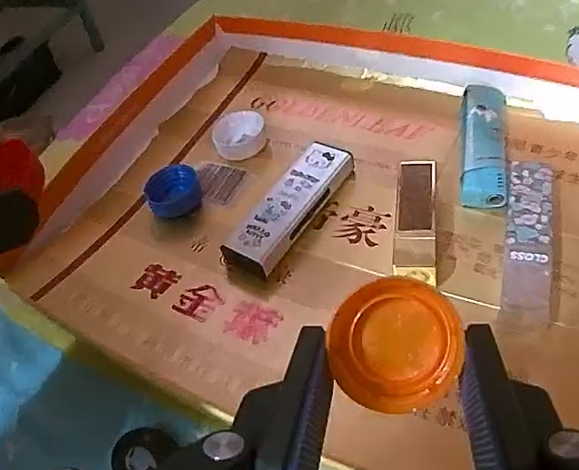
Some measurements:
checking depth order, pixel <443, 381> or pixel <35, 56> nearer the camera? Pixel <443, 381>
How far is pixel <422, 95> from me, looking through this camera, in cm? 30.6 centimeters
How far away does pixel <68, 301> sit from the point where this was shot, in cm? 24.5 centimeters
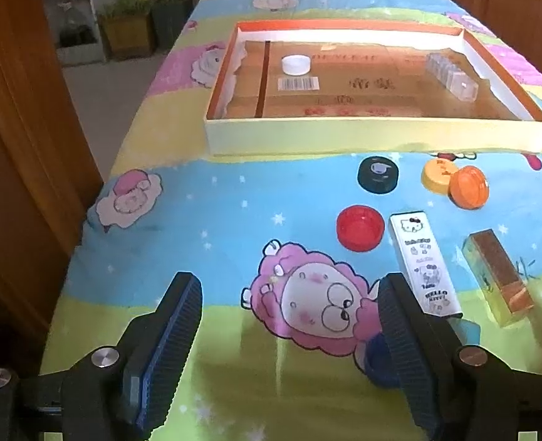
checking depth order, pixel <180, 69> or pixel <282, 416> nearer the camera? Pixel <282, 416>
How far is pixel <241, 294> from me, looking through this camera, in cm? 22.2 centimeters
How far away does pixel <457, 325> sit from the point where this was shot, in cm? 18.6 centimeters
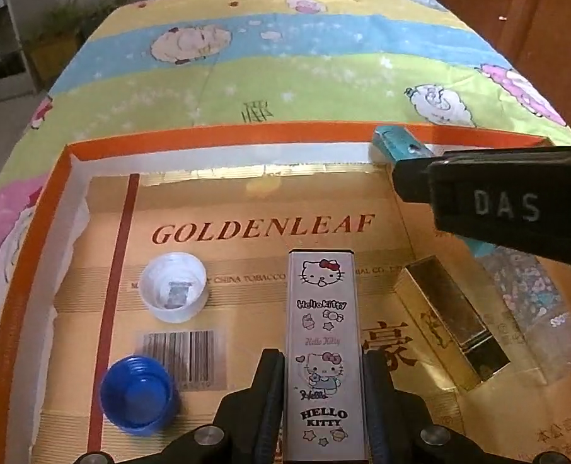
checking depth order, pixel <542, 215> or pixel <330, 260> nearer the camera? Pixel <542, 215>
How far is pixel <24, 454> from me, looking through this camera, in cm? 11.5 centimeters
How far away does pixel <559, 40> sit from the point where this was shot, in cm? 41.0 centimeters
